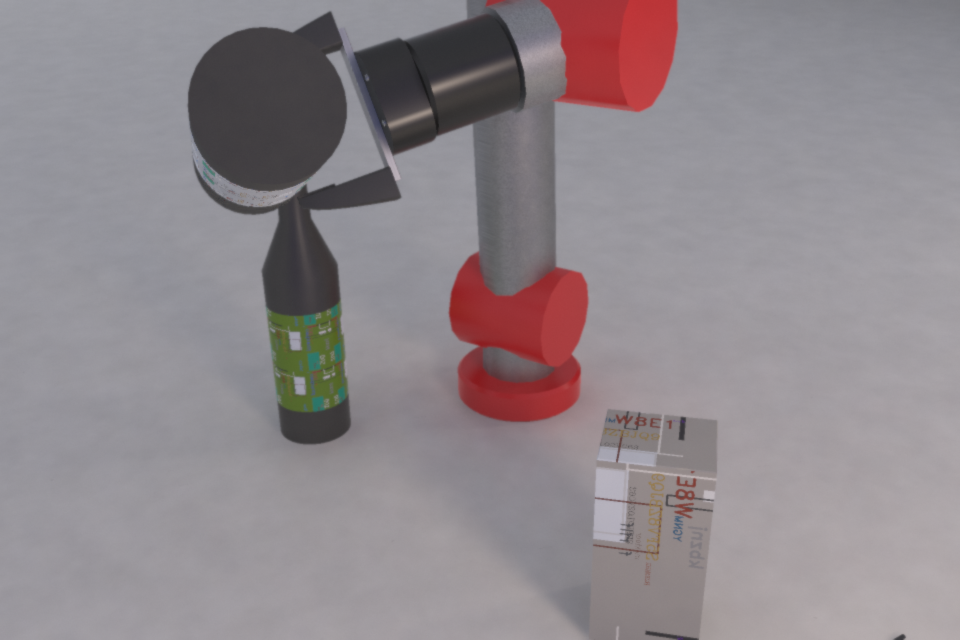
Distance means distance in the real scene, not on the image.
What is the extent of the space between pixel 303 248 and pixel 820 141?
1444 millimetres

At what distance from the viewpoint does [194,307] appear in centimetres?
135.0

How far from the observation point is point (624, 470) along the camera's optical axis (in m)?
0.699

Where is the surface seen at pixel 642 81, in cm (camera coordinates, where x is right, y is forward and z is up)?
(12.3, 74.3, 18.1)

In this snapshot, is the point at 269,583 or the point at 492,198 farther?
the point at 492,198

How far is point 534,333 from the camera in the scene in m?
1.015

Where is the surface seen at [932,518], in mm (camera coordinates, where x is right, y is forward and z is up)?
(418, 906, -183)

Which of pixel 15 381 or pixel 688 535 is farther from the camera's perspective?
pixel 15 381

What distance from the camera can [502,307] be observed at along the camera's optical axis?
103.1 centimetres

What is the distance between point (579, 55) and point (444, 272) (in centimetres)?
75.3

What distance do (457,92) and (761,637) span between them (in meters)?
0.482

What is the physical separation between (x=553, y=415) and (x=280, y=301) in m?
0.320

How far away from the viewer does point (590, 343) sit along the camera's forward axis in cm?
123.5

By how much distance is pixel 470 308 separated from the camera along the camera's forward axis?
105.3 cm

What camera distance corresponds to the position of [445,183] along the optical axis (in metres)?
1.834

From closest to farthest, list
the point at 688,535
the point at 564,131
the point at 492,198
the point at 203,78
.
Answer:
1. the point at 203,78
2. the point at 688,535
3. the point at 492,198
4. the point at 564,131

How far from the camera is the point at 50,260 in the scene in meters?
1.514

